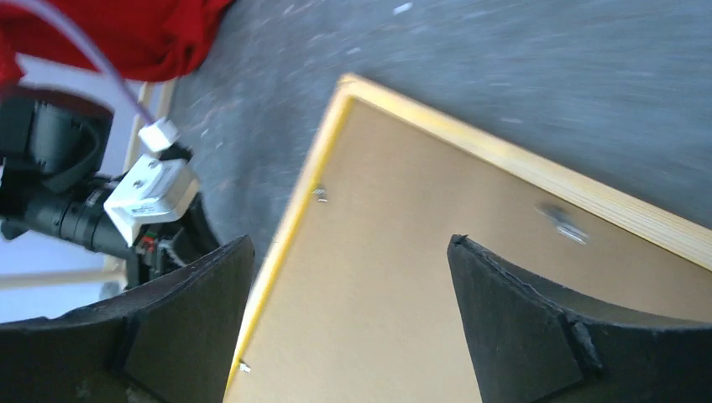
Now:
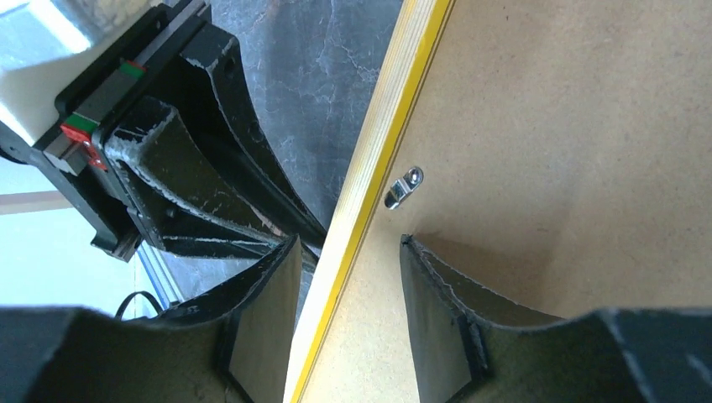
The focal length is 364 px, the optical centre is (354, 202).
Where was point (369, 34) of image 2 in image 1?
[263, 211]
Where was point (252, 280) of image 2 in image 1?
on the gripper
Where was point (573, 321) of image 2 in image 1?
on the gripper
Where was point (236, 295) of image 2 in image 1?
on the gripper
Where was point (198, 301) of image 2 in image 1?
on the gripper
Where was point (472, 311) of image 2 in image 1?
on the gripper
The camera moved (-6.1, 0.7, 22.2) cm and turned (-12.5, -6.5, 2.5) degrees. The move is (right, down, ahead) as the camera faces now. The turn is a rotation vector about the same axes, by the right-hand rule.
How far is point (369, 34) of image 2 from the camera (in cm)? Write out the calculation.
Same point in image 1: (263, 211)
Lens distortion: small
Corrected for the turn = (263, 211) rotated by (12.5, 6.5, -2.5) degrees = (304, 134)
Shift in y = 134 - 34 = 100 px
Pixels from centre = 134 - 202 = -68 px
Depth = (focal length * move down - pixels from centre * move ahead) / shift = (364 * 0.7 - (-68) * 22.2) / 100 = (254.8 - (-1509.6)) / 100 = 1764.4 / 100 = 17.6 cm
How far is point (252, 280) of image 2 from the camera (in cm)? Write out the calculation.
Same point in image 1: it moves with the camera, so can't triangulate
Depth by eye: about 9.5 cm
